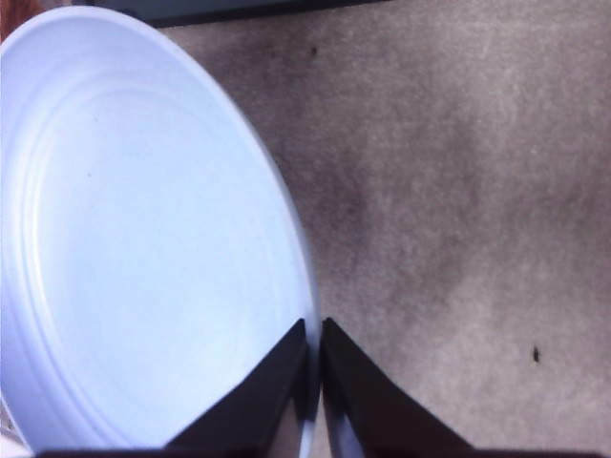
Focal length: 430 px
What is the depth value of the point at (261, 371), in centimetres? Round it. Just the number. 9
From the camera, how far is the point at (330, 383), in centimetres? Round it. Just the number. 9
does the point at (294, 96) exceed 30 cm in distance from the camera Nope.
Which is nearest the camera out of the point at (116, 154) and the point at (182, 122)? point at (182, 122)
